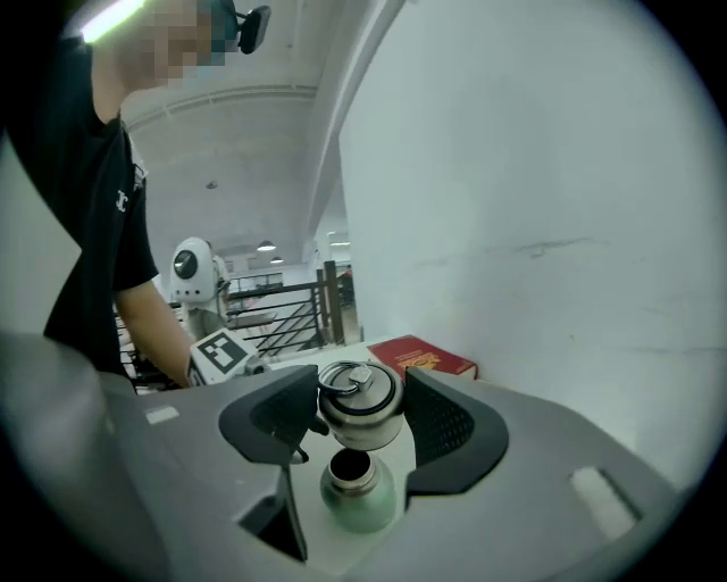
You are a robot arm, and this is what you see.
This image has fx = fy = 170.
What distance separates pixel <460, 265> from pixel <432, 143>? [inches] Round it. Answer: 13in
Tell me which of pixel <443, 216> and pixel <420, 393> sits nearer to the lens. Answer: pixel <420, 393>
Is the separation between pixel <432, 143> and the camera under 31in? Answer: yes
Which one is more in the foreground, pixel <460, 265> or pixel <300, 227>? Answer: pixel <460, 265>
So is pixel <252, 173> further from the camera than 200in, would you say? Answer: no
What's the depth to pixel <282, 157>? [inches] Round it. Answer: 108in
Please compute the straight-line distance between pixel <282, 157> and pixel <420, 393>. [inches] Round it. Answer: 160in
